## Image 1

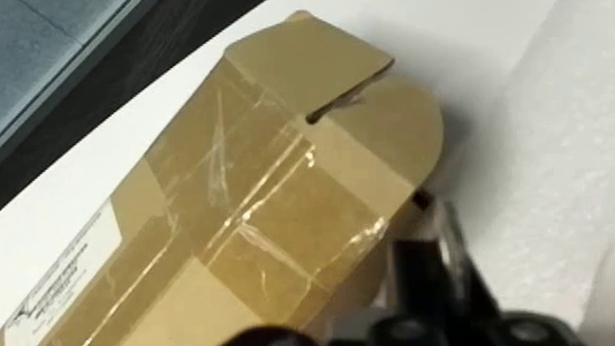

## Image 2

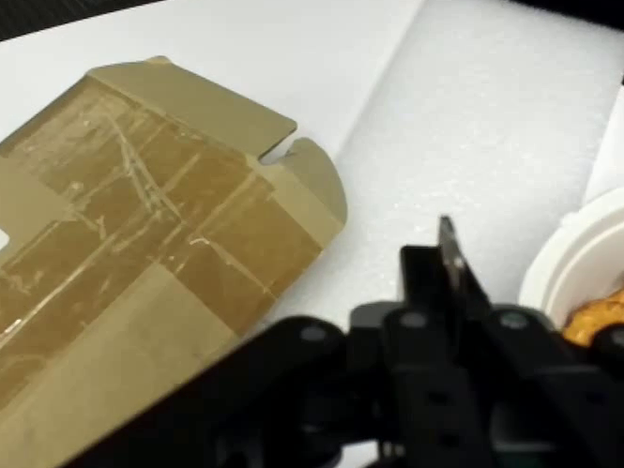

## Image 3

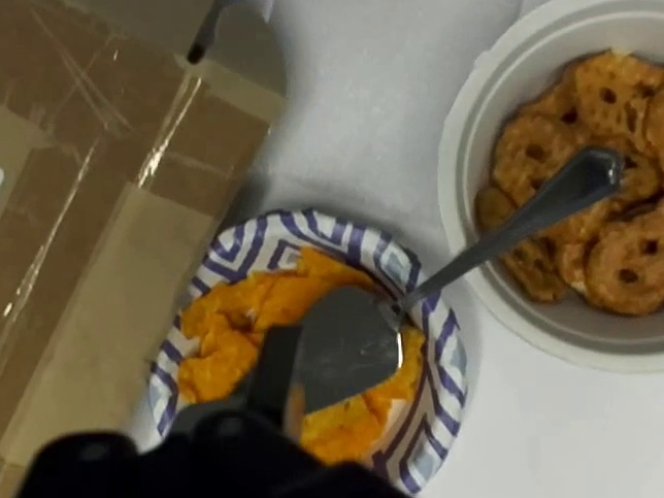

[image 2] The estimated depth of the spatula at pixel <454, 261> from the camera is 0.155 meters.
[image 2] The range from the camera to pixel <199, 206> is 0.262 meters.
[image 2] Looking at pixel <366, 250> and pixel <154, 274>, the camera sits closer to pixel <154, 274>.
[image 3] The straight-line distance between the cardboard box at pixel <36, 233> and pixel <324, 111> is 0.143 meters.
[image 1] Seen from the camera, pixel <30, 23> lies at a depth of 2.562 meters.
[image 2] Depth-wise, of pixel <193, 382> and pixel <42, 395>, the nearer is pixel <193, 382>.
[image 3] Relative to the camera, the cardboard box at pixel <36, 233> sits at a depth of 0.343 meters.
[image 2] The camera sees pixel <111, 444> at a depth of 0.094 meters.
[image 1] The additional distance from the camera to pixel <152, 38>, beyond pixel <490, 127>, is 2.116 meters.
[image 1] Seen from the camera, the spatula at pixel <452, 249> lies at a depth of 0.160 meters.
